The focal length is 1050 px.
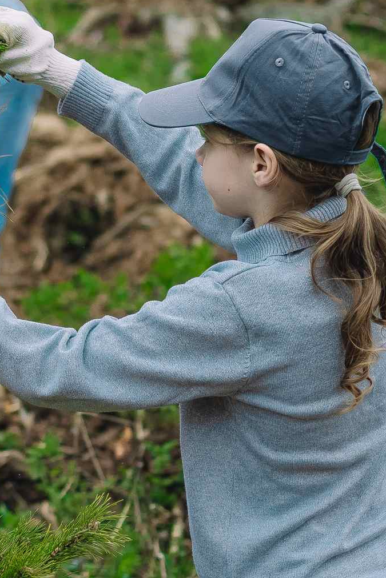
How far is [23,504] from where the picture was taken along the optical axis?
9.85 ft

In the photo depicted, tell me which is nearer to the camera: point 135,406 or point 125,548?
point 135,406

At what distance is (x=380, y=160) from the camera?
184 cm

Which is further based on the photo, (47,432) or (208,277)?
(47,432)

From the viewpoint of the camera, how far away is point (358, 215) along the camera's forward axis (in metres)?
1.66

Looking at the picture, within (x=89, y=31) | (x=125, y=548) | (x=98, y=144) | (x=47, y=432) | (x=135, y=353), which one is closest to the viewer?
(x=135, y=353)

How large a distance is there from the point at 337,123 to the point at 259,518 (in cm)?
63

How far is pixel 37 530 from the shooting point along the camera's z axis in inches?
72.9

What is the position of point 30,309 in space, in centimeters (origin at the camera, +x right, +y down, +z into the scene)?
(-57, 7, 368)

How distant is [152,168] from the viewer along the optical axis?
6.86 feet

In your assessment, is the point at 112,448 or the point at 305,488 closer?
the point at 305,488

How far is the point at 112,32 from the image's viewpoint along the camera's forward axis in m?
6.56

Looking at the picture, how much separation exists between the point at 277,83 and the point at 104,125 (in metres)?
0.56

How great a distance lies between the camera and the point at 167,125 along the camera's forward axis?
5.69ft

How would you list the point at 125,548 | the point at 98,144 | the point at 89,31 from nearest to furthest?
the point at 125,548, the point at 98,144, the point at 89,31

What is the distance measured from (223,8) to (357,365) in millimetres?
5449

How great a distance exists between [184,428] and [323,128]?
21.2 inches

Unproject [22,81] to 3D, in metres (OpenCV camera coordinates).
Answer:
(-0.34, -0.41, 2.04)

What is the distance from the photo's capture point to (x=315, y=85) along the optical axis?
161 centimetres

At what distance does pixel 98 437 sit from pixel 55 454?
0.20 metres

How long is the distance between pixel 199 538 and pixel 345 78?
77 cm

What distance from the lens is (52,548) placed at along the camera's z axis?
1.75 meters

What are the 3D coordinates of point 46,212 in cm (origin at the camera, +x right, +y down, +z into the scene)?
(-63, -33, 446)
